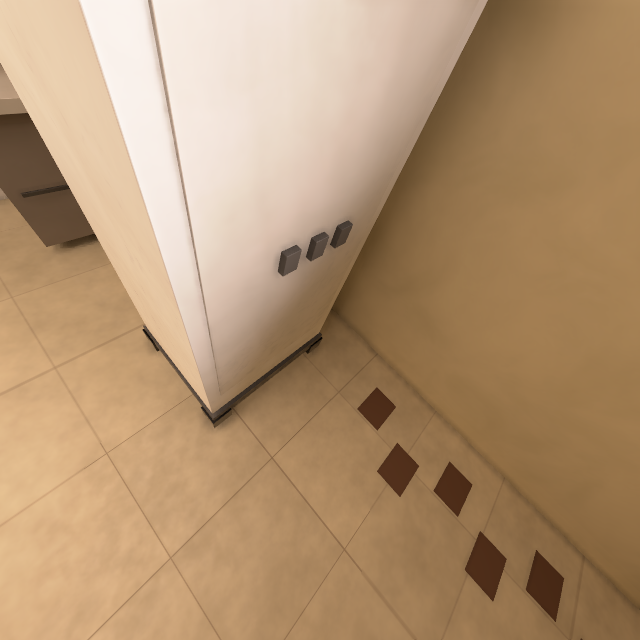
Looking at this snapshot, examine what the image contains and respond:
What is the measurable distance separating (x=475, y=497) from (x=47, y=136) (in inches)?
84.24

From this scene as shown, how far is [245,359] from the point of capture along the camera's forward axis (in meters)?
0.977

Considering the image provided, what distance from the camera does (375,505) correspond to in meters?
1.297

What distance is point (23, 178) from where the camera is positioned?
1231 mm

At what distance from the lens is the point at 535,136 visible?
30.17 inches

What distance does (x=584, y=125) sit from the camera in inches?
27.36

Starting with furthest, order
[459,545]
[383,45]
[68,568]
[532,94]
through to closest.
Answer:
[459,545]
[68,568]
[532,94]
[383,45]

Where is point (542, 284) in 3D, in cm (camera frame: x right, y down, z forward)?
(78.3, -12.5, 93.5)

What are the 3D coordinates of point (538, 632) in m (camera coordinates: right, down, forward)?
(0.981, 1.403, 1.193)

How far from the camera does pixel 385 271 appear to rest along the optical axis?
1384 millimetres

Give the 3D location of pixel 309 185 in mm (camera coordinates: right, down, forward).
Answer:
(-20, -262, 519)

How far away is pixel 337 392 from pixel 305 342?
35.4cm

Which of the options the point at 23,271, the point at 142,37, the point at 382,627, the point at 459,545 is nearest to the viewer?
the point at 142,37

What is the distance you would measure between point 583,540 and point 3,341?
305.0 cm

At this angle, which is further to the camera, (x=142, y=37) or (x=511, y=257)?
(x=511, y=257)

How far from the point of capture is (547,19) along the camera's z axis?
653 millimetres

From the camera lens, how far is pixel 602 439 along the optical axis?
105.7 centimetres

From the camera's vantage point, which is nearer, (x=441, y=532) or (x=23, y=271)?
(x=441, y=532)

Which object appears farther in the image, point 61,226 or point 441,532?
point 61,226

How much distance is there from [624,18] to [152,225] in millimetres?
1064

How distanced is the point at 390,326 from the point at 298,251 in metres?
1.056

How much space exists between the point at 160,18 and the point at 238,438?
1388mm

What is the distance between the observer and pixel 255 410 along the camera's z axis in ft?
4.557
